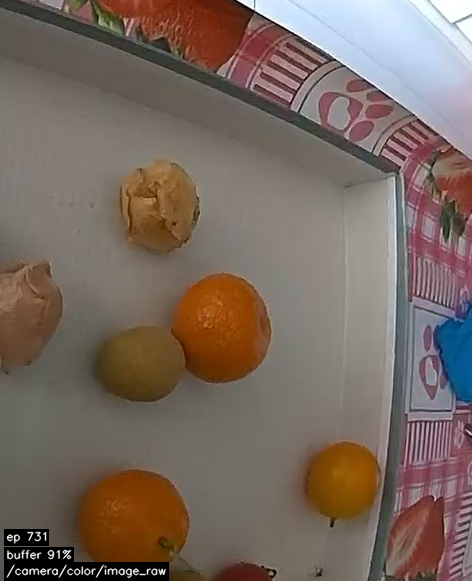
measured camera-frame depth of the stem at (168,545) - 16 centimeters
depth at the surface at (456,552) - 36 centimeters
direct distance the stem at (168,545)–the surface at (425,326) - 24 centimeters
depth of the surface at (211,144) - 23 centimeters
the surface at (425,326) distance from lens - 34 centimeters
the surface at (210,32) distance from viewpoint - 21 centimeters
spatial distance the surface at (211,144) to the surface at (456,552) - 34 centimeters
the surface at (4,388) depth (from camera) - 16 centimeters
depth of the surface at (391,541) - 30 centimeters
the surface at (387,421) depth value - 25 centimeters
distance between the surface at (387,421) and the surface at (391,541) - 11 centimeters
